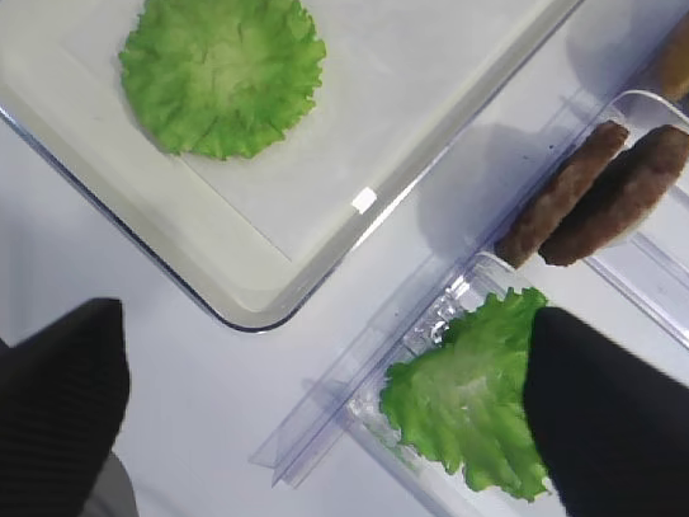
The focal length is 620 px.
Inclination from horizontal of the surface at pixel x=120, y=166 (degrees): 1°
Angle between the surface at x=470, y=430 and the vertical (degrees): 27°
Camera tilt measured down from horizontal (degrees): 86°
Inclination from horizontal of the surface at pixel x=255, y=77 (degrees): 2°
